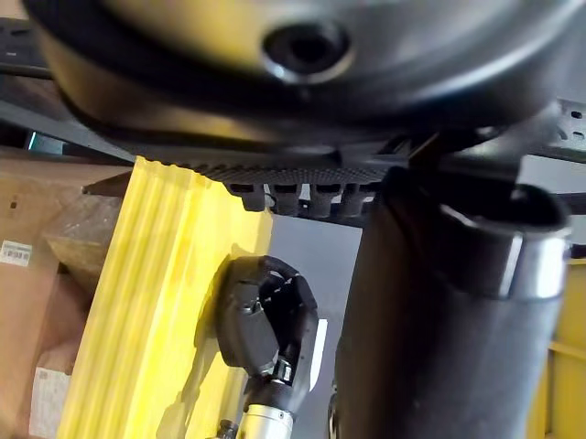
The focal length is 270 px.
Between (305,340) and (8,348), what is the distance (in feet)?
1.498

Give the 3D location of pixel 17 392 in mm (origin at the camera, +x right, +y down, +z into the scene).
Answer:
(-427, 236, 393)

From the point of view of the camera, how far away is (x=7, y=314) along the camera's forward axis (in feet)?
1.303

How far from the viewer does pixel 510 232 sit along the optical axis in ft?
0.134

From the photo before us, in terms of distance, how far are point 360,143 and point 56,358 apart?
1.758 ft

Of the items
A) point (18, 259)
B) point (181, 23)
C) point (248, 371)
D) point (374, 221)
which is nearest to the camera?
point (181, 23)

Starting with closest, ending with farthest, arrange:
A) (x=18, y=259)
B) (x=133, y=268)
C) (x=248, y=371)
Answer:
(x=133, y=268)
(x=248, y=371)
(x=18, y=259)

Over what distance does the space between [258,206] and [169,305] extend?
0.127 m

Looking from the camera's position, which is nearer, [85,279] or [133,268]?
[133,268]

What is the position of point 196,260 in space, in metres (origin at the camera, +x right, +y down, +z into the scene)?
(-0.093, 0.022, 0.235)

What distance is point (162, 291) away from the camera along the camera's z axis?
0.640 ft

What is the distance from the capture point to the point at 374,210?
0.062 meters

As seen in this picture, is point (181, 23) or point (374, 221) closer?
point (181, 23)

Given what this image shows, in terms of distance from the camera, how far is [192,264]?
229mm

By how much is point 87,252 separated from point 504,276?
0.482 metres

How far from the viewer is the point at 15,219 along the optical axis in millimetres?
402

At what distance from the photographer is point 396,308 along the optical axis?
5.4 centimetres

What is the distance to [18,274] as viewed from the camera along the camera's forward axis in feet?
1.312

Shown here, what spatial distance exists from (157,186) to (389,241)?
7.57 inches

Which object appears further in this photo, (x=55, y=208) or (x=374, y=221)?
(x=55, y=208)

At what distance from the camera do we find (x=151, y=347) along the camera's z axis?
0.193 m

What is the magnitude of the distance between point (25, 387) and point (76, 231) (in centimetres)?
24.6

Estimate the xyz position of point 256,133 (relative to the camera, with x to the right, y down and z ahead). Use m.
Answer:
(-0.009, -0.018, 0.049)
